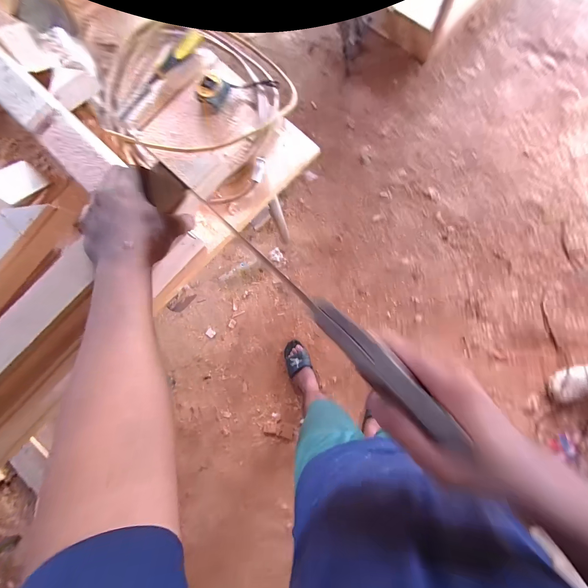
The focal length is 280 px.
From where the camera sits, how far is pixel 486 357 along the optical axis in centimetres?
129.4

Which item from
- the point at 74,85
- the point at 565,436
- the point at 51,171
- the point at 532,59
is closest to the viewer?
the point at 51,171

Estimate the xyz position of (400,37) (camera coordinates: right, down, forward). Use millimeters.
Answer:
(546, -1314, 1417)

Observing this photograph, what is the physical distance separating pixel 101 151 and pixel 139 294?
42.6 centimetres

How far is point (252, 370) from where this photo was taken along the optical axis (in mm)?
1378

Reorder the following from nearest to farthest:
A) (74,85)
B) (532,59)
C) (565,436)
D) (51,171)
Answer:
(51,171) → (74,85) → (565,436) → (532,59)

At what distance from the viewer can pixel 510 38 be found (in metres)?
1.455

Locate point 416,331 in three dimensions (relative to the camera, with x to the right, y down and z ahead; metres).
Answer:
(0.579, 0.179, 1.315)

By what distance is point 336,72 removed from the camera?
1470 mm

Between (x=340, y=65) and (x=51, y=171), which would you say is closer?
(x=51, y=171)

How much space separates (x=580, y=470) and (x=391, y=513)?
5.018ft

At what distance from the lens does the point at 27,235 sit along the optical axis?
395 millimetres

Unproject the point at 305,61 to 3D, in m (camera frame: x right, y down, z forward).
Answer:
(0.061, -1.270, 1.515)

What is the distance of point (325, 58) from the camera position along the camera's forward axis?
60.07 inches

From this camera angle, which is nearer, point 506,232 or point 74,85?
point 74,85

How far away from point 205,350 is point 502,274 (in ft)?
4.881

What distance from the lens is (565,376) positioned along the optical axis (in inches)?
48.16

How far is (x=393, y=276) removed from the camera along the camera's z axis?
1.364 meters

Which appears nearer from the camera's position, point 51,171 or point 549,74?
point 51,171

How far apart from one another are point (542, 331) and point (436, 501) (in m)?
1.417

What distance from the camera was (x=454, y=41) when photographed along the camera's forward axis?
1.474 m

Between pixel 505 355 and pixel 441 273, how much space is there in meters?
0.471

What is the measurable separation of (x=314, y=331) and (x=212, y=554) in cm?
106.2
